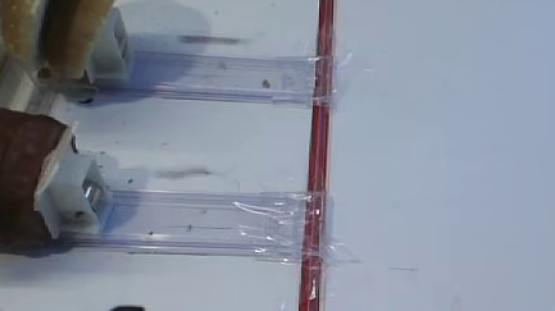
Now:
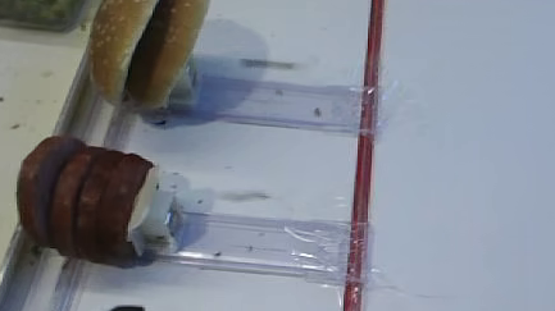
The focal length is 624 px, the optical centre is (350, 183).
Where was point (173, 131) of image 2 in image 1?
[101, 109]
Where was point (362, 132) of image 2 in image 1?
[316, 101]
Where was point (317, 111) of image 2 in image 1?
[265, 83]
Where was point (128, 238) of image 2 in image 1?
[36, 207]
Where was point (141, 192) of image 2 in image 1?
[52, 155]
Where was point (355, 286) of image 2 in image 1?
[313, 260]
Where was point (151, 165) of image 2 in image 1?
[66, 128]
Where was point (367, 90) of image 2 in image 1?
[320, 59]
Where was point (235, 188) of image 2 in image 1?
[172, 165]
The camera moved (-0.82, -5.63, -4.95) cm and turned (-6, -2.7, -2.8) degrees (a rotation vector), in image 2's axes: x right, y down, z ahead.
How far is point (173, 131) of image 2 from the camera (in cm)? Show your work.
Same point in image 1: (101, 109)
Lens distortion: small
Without the rotation = (101, 109) rotated by (6, 2.7, 2.8) degrees = (136, 32)
Disparity in y = 32 - 131 = -99 px
Pixels from centre = 32 - 183 = -151 px
Depth = (focal length * move down - pixels from centre * move ahead) / disparity = (624 * (-5.63) - (-151) * (-4.95)) / (-99) = (-3513.12 - 747.45) / (-99) = -4260.57 / (-99) = 43.0 cm
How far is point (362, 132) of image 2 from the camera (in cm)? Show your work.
Same point in image 1: (316, 101)
Lens distortion: small
Without the rotation = (316, 101) rotated by (6, 2.7, 2.8) degrees = (351, 33)
Disparity in y = 33 - 132 = -99 px
Pixels from centre = 33 - 183 = -150 px
Depth = (focal length * move down - pixels from centre * move ahead) / disparity = (624 * (-5.63) - (-150) * (-4.95)) / (-99) = (-3513.12 - 742.5) / (-99) = -4255.62 / (-99) = 43.0 cm
